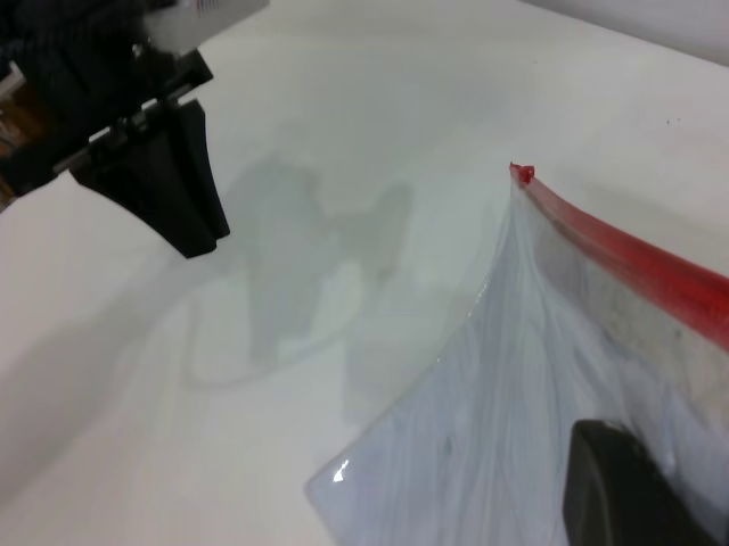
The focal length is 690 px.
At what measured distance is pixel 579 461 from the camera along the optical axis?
11.8cm

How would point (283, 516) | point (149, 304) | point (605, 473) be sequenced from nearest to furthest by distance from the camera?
point (605, 473) → point (283, 516) → point (149, 304)

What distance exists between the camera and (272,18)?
0.710 meters

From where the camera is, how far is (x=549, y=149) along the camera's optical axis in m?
0.473

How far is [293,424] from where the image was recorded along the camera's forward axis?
0.436m

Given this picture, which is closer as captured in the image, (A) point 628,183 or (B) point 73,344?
(A) point 628,183

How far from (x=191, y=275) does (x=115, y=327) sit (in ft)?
0.239

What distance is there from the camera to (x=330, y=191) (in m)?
0.538

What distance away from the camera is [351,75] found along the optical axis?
60.8 cm

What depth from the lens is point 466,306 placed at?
0.432 m

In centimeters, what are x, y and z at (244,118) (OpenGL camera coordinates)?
(-10.4, 14.7, -63.6)

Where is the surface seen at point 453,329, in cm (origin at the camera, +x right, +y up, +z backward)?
(5.9, -3.1, -42.6)

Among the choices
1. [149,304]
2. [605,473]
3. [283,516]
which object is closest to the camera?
[605,473]

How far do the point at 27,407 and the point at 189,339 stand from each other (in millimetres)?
144

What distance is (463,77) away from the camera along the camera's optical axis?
0.548 metres

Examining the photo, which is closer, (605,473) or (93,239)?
(605,473)

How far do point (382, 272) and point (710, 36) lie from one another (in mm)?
271

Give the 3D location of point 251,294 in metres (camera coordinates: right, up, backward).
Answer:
(-0.079, -0.011, -0.513)

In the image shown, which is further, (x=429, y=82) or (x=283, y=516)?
(x=429, y=82)

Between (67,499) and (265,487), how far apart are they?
154 millimetres

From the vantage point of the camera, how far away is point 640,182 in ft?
1.404

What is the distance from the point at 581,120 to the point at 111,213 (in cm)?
41.4

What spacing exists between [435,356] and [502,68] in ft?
0.814
